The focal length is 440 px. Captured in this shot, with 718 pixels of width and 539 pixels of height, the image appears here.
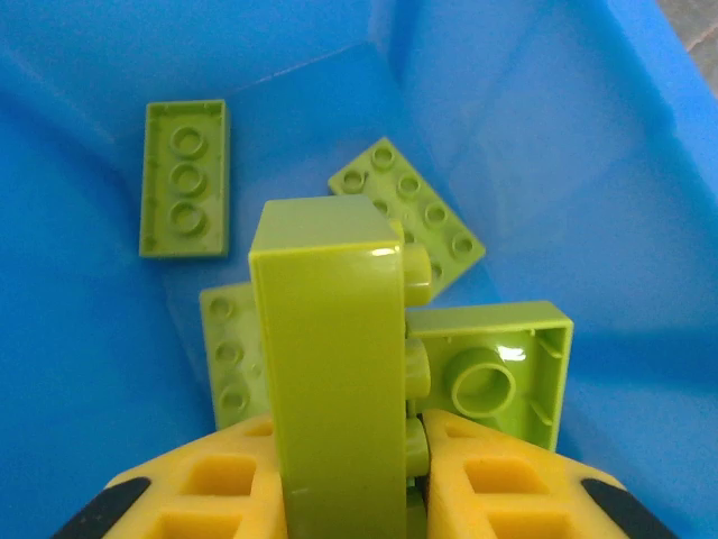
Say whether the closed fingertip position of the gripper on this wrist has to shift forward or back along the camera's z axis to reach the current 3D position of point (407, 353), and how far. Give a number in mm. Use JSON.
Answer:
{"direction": "back", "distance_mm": 20}

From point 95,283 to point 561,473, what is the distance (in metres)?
0.14

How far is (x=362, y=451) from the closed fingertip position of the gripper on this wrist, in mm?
30

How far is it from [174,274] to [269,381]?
138 millimetres

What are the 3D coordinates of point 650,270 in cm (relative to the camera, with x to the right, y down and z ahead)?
(6.8, 0.1, 10.3)

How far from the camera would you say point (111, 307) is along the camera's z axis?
0.14 metres

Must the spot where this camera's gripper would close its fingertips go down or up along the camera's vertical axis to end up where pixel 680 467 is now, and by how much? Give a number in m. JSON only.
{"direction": "down", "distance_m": 0.023}

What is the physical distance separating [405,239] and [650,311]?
8.7cm

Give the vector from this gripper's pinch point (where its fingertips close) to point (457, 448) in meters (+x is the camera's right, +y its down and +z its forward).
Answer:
(0.015, -0.005, -0.021)

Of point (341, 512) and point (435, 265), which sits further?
point (435, 265)

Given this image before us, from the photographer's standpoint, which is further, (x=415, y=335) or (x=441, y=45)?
(x=441, y=45)

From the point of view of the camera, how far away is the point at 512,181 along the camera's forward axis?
5.60 inches

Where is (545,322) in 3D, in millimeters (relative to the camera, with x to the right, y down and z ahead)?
(37, 12, 89)

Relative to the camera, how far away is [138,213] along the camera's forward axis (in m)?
0.18

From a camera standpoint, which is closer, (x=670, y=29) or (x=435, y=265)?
(x=670, y=29)

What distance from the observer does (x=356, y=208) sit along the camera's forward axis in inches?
2.86

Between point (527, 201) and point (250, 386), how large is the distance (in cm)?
11.3

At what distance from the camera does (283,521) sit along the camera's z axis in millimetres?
62

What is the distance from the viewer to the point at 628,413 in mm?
136

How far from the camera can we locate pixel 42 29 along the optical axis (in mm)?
127

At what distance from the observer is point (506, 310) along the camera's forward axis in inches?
3.69

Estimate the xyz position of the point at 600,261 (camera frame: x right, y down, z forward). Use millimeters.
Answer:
(64, -1, 118)

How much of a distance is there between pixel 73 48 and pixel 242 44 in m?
0.06

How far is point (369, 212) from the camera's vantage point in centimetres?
7.0

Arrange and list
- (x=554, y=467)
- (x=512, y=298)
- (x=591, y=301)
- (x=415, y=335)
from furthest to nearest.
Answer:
(x=512, y=298) > (x=591, y=301) > (x=415, y=335) > (x=554, y=467)

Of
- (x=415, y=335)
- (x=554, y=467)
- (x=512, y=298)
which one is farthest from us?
(x=512, y=298)

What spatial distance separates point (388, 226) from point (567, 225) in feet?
0.27
